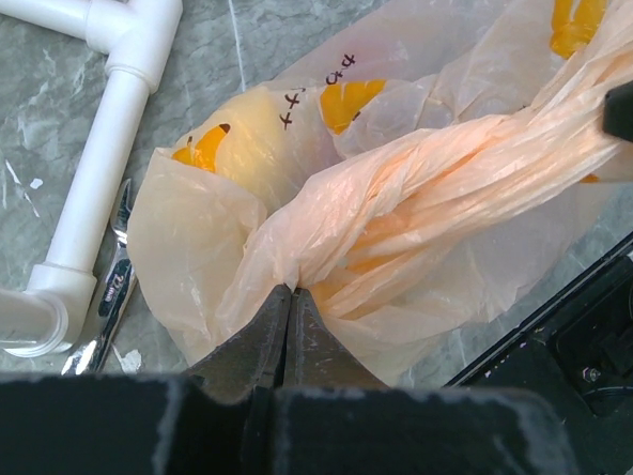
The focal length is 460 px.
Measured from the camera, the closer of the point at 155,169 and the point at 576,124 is the point at 576,124.
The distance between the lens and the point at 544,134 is 133 mm.
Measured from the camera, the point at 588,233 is 389 mm away.
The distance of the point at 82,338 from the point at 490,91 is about 255 mm.
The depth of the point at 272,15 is 355 mm.
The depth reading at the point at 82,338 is 271 mm.
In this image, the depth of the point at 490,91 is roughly 187 mm.
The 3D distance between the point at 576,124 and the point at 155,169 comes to 187 mm.
